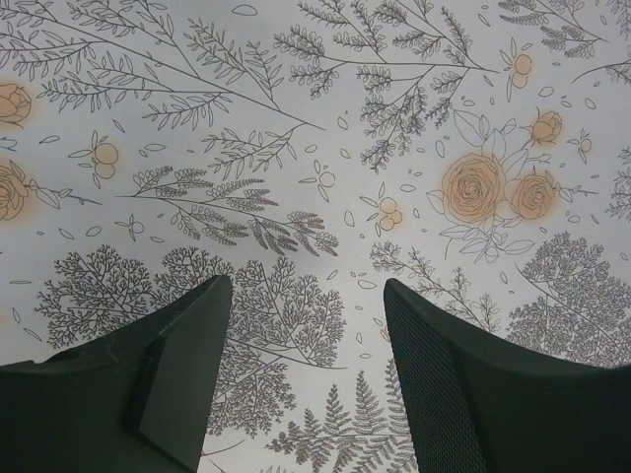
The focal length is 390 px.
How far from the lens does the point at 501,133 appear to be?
214 mm

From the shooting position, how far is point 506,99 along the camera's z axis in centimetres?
21.1

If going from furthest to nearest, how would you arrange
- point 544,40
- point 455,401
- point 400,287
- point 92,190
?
point 544,40 > point 92,190 > point 400,287 > point 455,401

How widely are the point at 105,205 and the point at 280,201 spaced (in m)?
0.084

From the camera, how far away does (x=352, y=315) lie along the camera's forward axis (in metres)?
0.218

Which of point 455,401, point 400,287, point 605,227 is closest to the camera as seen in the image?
point 455,401

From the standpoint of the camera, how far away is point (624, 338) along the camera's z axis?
0.851ft

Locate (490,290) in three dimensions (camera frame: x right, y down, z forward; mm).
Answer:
(110, 30, 232)

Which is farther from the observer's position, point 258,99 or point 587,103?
point 587,103

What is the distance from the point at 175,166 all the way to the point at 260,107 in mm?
50

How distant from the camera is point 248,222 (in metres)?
0.197

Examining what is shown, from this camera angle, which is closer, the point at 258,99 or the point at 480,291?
the point at 258,99

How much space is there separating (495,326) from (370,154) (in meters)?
0.134

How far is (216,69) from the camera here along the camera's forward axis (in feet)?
0.592

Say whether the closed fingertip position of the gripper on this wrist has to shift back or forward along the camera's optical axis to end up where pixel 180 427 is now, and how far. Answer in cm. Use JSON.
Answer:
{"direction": "back", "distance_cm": 5.3}

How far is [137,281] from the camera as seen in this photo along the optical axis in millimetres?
192

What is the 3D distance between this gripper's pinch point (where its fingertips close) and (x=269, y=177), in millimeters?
69

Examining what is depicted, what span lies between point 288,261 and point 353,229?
3.9 centimetres

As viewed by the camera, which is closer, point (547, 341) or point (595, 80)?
point (595, 80)

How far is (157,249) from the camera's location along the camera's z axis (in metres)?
0.191

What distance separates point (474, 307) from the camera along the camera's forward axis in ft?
0.761

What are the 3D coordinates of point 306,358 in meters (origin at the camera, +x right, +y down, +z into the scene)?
(-0.001, 0.066, 0.217)

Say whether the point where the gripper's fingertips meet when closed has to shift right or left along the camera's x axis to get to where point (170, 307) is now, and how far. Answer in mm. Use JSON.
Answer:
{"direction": "left", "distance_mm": 37}

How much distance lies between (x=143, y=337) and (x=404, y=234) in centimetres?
15.8

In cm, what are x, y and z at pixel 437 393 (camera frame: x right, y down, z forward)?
(3.0, 3.5, 8.8)

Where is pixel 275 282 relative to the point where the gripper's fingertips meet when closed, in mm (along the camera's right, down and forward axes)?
(-16, 4, 56)
